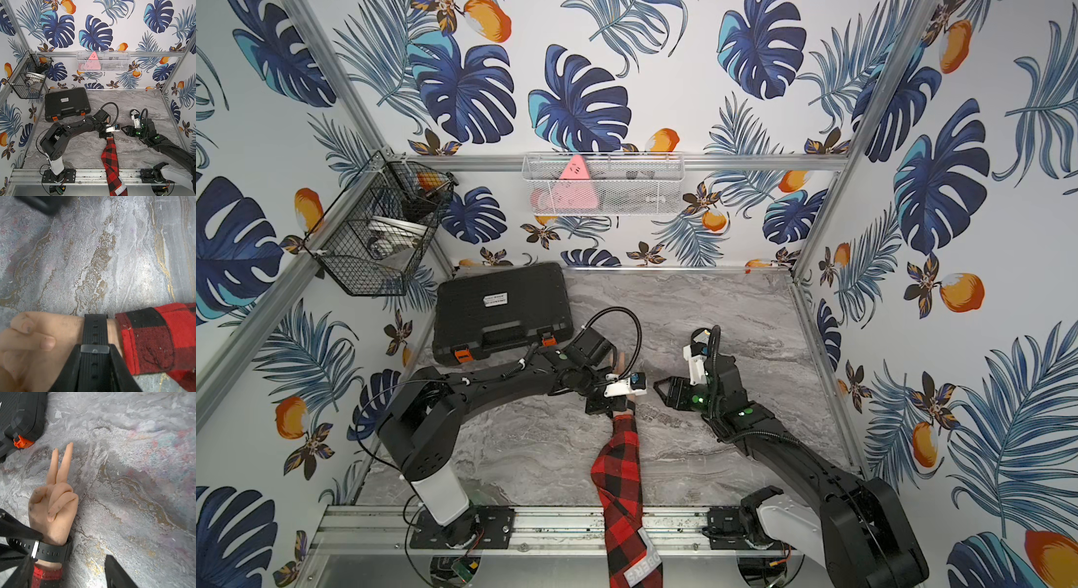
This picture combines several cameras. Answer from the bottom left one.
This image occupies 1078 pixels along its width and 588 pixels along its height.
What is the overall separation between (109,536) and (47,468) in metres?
0.206

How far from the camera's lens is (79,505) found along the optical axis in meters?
0.231

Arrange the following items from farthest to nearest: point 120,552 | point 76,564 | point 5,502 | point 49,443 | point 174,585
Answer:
point 5,502
point 49,443
point 76,564
point 120,552
point 174,585

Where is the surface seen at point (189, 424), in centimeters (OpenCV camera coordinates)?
(10.8, -7.5, 18.7)

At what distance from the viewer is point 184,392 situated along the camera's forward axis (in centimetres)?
19.9

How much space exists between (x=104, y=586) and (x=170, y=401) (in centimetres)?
25.3

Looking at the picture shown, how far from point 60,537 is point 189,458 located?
18.9 cm

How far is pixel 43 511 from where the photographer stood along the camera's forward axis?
19.1cm

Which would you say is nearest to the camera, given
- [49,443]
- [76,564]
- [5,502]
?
[76,564]

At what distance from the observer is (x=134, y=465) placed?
8.08 inches

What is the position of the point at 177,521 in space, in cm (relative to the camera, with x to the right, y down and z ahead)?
(8.5, 3.3, 16.8)

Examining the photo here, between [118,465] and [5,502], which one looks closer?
[118,465]

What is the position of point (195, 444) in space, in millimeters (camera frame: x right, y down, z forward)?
(109, -49, 179)

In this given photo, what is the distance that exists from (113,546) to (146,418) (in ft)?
0.592

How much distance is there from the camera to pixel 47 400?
37.5 centimetres

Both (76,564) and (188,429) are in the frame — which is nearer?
(188,429)

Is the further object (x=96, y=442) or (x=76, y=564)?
(x=96, y=442)

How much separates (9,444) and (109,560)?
0.405 meters

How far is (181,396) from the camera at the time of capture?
199mm

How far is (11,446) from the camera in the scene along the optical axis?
0.352 meters

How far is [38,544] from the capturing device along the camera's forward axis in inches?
6.76

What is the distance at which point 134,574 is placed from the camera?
0.171m

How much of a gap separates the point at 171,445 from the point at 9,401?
43.6 centimetres
